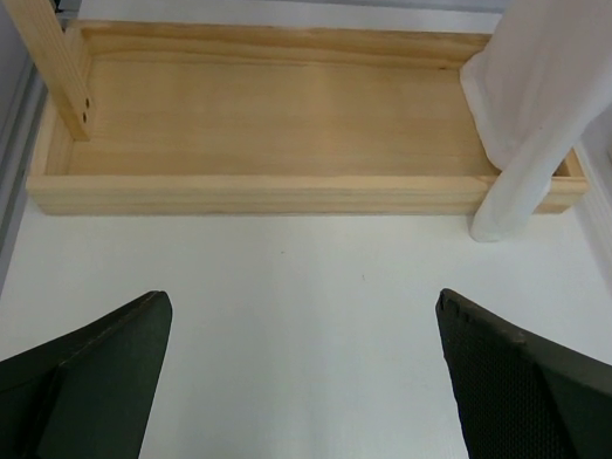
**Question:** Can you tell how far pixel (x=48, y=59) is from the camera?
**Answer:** 41.2 cm

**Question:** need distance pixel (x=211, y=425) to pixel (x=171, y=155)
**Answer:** 29.0 cm

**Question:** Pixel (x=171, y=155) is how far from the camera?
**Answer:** 51.1 cm

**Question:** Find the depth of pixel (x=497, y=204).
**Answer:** 45.2 cm

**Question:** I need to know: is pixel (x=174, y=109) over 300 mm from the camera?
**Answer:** Yes

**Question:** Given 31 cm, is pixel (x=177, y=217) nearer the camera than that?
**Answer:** No

